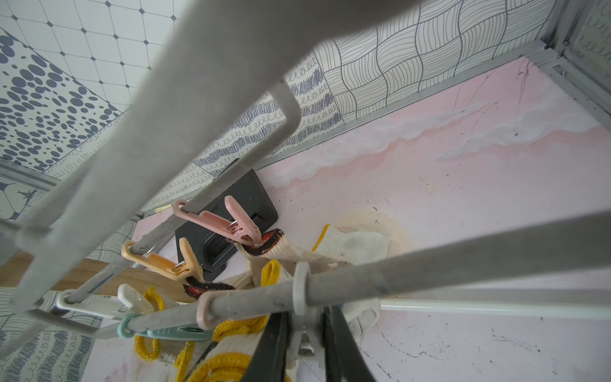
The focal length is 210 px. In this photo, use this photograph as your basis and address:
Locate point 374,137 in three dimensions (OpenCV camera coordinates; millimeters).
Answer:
(150, -96, 445)

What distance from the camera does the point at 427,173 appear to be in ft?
1.190

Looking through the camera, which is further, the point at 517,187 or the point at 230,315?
the point at 517,187

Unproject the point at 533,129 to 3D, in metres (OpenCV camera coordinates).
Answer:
(0.346, -0.080, 0.319)

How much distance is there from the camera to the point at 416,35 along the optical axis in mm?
375

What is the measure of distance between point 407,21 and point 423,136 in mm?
181

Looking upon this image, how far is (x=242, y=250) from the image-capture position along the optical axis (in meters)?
0.199

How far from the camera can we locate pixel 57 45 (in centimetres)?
35.3

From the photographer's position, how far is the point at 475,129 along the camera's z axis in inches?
14.04

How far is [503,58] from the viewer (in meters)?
0.402

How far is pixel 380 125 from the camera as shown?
452 millimetres

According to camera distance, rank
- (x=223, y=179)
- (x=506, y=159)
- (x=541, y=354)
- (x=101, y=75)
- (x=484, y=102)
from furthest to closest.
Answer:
1. (x=101, y=75)
2. (x=484, y=102)
3. (x=506, y=159)
4. (x=541, y=354)
5. (x=223, y=179)

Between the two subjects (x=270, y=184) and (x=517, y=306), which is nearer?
(x=517, y=306)

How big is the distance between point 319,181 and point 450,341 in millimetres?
311

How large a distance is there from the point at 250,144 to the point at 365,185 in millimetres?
309

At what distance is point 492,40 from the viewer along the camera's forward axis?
0.390m

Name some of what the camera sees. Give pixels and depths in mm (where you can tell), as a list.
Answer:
- hanger [429,277]
- black case [264,205]: 435 mm
- tabletop [462,198]: 322 mm
- white peg [302,333]
- orange peg [158,261]
- pink peg [218,222]

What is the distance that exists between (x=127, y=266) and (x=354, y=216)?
322mm
